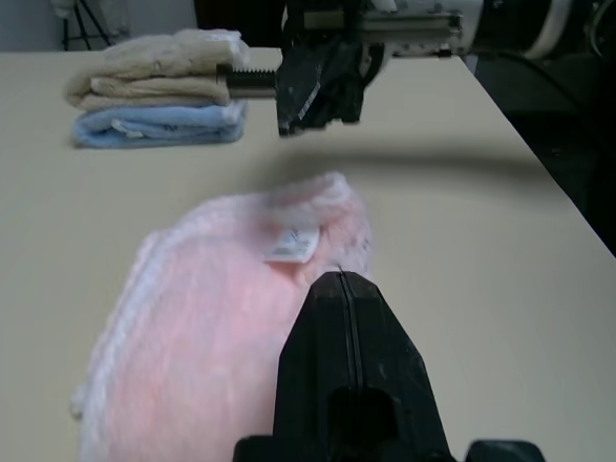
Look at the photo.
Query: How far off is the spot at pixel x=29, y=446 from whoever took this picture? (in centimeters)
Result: About 18.1 cm
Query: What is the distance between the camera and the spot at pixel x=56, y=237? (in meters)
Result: About 0.306 m
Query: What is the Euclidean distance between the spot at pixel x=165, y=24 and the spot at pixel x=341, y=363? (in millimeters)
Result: About 2808 mm
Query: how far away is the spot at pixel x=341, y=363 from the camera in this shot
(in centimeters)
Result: About 8.2 cm
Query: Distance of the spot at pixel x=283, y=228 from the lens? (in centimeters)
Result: About 23.4 cm
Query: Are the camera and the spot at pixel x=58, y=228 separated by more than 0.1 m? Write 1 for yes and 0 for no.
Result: 1
